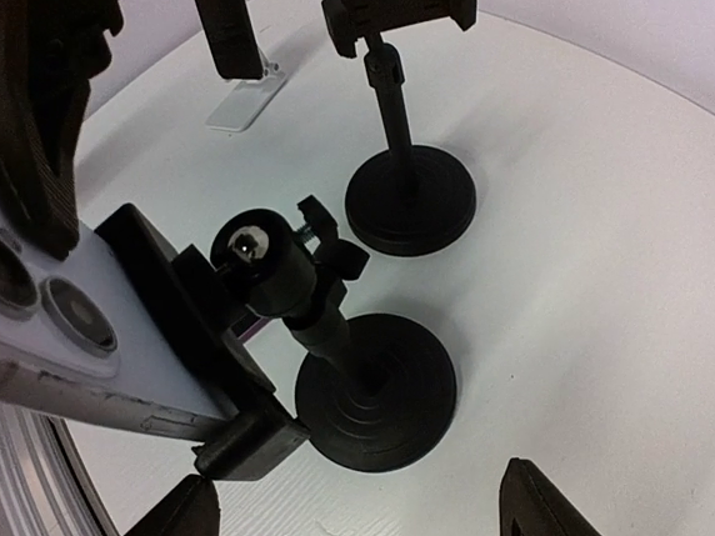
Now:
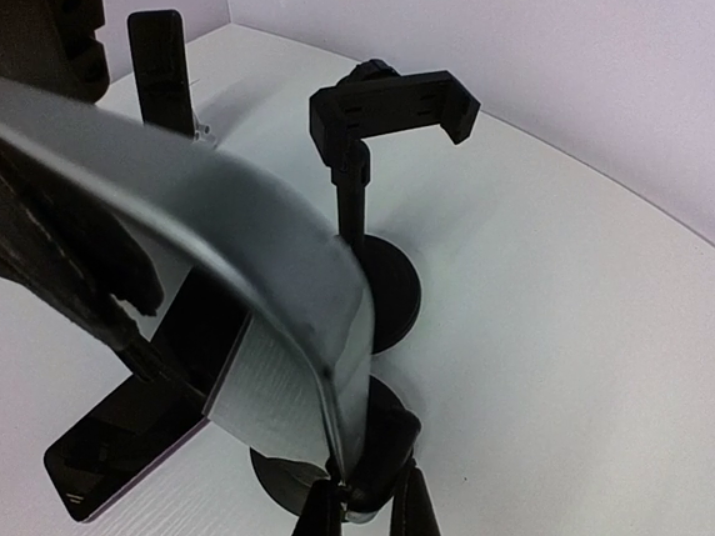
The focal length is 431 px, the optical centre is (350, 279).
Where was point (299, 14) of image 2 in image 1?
out of view
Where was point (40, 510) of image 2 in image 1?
hidden
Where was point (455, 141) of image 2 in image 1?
[463, 28]
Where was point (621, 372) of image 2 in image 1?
[683, 282]
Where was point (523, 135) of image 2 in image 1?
[584, 52]
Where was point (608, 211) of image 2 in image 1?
[672, 123]
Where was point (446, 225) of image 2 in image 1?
[504, 136]
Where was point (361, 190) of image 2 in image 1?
[397, 90]
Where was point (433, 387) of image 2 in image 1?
[485, 286]
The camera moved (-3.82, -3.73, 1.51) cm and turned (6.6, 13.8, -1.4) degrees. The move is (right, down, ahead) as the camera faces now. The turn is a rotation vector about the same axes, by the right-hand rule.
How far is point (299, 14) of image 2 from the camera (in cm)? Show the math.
In image 1: out of view, so can't triangulate
Estimated depth: about 62.4 cm
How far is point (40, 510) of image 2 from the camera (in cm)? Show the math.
In image 1: hidden, so can't triangulate
Estimated depth: about 24.5 cm
